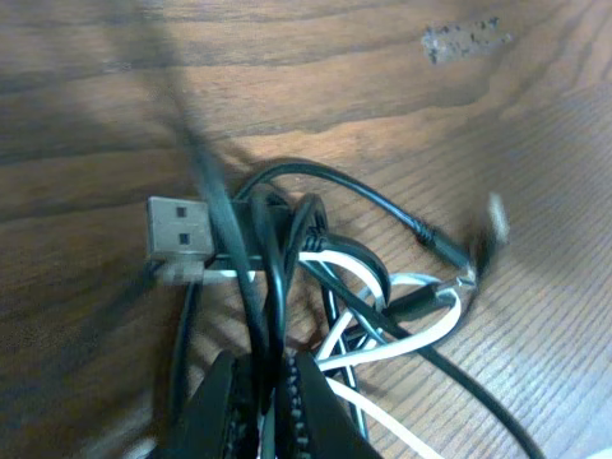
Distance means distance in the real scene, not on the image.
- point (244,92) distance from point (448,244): 0.107 m
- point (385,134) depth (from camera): 0.172 m
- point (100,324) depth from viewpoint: 0.100 m
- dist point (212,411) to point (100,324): 0.051 m
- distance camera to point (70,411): 0.094 m
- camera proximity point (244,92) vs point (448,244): point (244,92)
